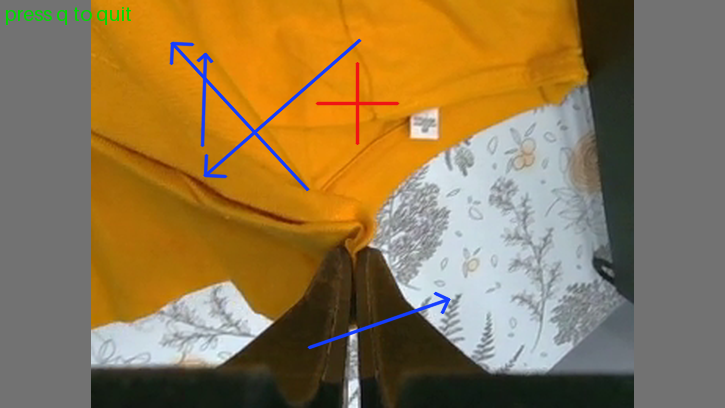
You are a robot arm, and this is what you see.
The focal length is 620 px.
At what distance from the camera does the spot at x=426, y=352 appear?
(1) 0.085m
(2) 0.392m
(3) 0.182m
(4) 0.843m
1
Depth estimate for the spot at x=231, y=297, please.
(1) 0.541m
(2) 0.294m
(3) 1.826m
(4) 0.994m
2
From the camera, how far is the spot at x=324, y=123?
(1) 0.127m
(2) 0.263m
2
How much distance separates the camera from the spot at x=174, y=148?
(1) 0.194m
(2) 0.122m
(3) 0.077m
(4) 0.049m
1
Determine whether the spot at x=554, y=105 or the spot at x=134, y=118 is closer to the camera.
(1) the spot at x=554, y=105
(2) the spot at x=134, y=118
2
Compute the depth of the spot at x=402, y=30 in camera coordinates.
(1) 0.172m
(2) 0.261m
2
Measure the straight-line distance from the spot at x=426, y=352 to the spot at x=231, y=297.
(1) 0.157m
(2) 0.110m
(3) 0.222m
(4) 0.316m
3
